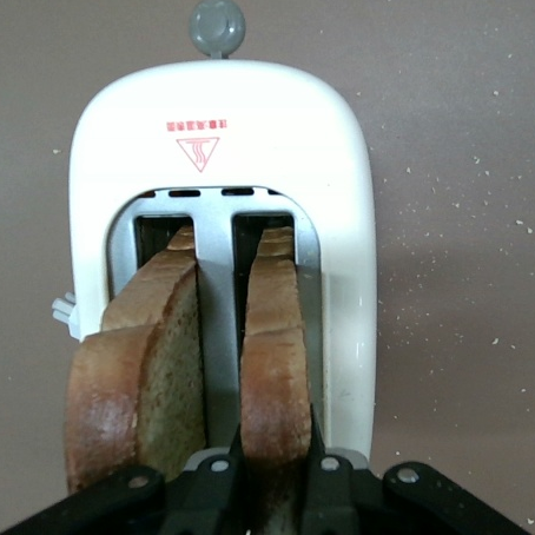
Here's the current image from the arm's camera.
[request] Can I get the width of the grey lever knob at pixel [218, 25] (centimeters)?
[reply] 2.4
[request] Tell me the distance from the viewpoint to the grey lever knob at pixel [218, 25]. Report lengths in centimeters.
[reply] 18.8
